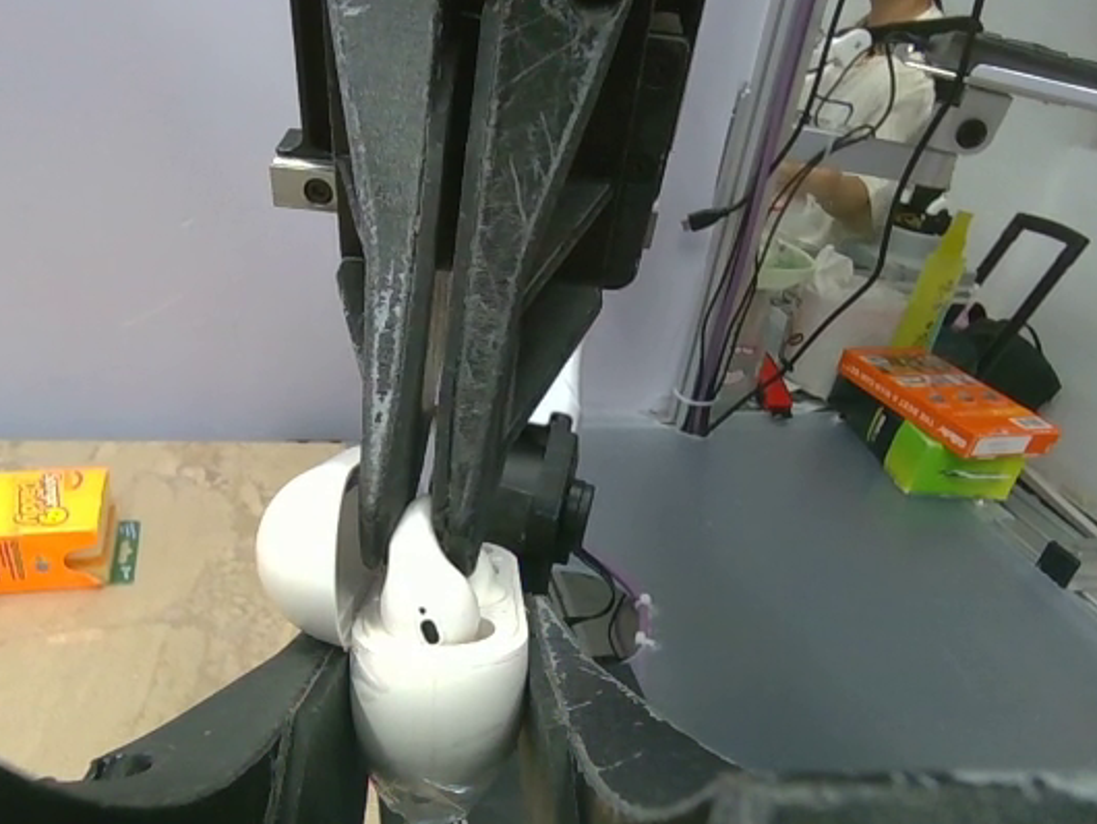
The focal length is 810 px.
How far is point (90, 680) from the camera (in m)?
0.452
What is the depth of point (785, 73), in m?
0.626
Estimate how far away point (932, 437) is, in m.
0.701
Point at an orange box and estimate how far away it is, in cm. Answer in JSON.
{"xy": [930, 392], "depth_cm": 73.7}
